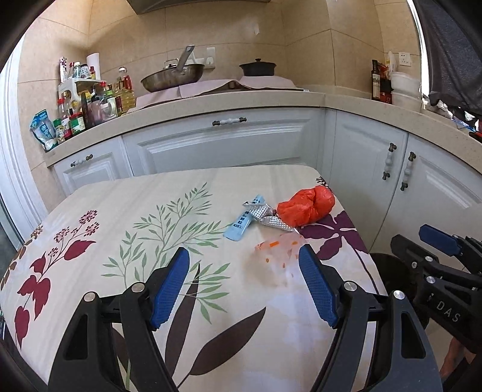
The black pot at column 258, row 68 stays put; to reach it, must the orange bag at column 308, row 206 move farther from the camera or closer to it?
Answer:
Farther.
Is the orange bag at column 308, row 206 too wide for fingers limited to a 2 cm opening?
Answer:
Yes.
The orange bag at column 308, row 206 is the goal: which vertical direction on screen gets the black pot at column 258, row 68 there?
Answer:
Down.
